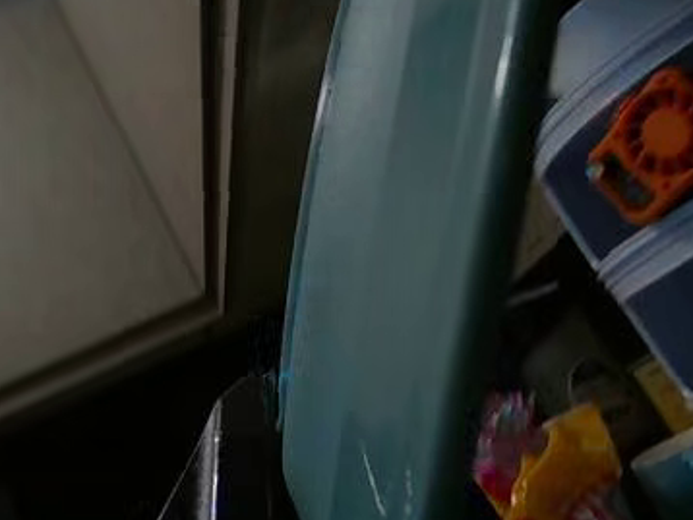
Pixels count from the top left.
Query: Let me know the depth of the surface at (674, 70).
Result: 19.8 inches.
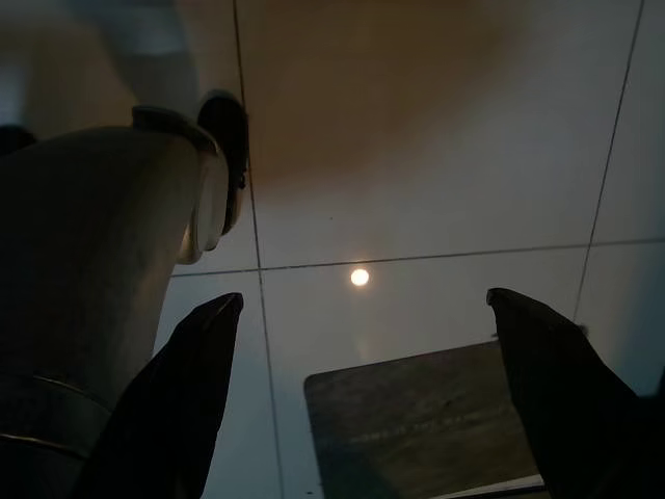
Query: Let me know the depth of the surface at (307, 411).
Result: 29.0 inches.
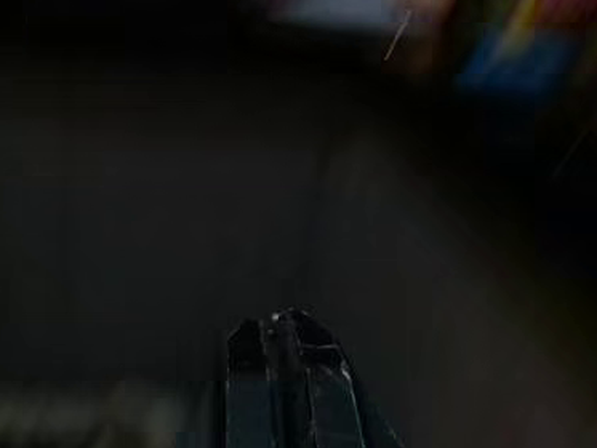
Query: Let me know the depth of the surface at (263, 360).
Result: 3.5 inches.
